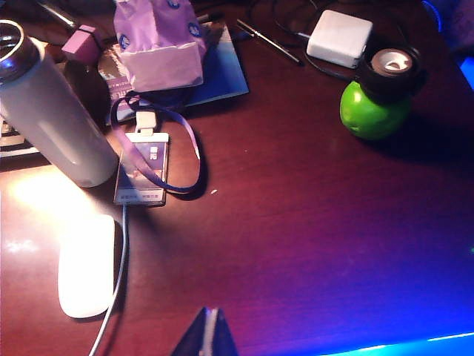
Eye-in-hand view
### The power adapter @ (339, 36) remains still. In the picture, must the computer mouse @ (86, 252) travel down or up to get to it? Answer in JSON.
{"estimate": "up"}

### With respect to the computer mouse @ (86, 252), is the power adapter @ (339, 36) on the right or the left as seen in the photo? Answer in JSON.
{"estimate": "right"}

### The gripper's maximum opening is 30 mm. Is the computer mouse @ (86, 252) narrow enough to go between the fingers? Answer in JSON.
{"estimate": false}

